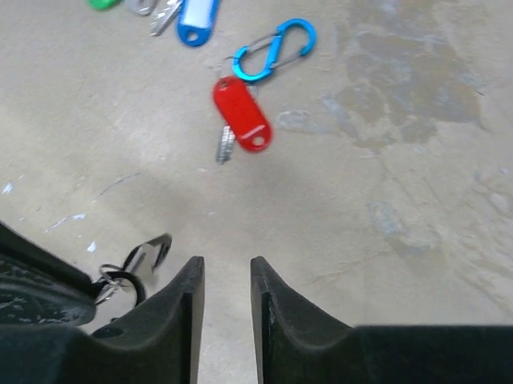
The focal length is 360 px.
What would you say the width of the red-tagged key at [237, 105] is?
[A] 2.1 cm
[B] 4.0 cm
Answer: [A]
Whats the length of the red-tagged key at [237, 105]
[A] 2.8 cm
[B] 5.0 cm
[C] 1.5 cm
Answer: [B]
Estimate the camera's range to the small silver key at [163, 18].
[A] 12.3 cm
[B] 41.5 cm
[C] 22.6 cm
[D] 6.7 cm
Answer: [C]
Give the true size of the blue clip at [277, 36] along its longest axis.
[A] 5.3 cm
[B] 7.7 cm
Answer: [A]
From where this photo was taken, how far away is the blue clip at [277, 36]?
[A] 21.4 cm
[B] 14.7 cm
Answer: [A]
